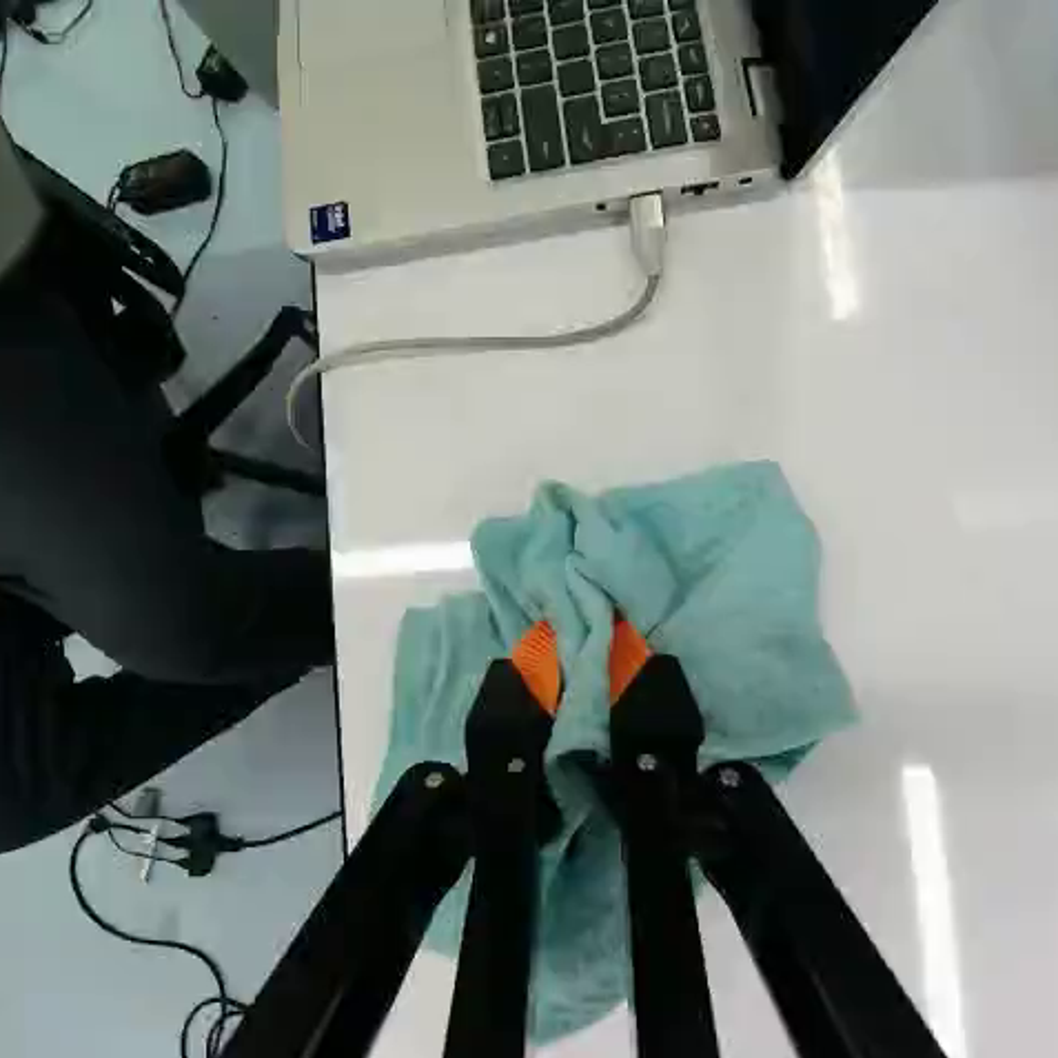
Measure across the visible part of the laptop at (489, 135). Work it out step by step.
Actual span ≈ 24.2 cm
Edges: (282, 135), (826, 135)
Span in the image = 826 − 282 = 544 px
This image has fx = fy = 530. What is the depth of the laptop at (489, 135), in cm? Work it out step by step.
Distance = focal length × actual span ÷ span in the image = 530 × 24.2 ÷ 544 = 23.6 cm
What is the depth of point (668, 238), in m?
0.238
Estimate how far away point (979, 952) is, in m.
0.199
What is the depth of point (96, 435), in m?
0.457
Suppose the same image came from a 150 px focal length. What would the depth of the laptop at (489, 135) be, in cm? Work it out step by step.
Distance = focal length × actual span ÷ span in the image = 150 × 24.2 ÷ 544 = 6.7 cm
